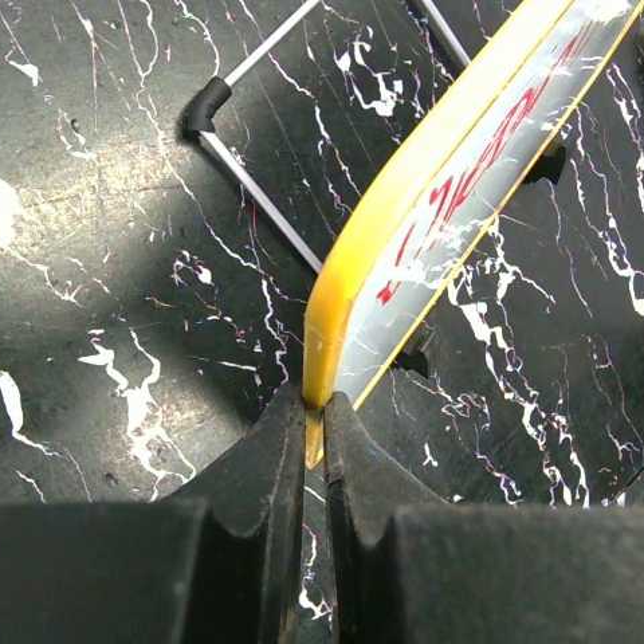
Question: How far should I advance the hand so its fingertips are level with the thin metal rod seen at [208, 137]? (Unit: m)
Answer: roughly 0.146 m

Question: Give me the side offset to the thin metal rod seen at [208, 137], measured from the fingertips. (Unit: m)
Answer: left: 0.048 m

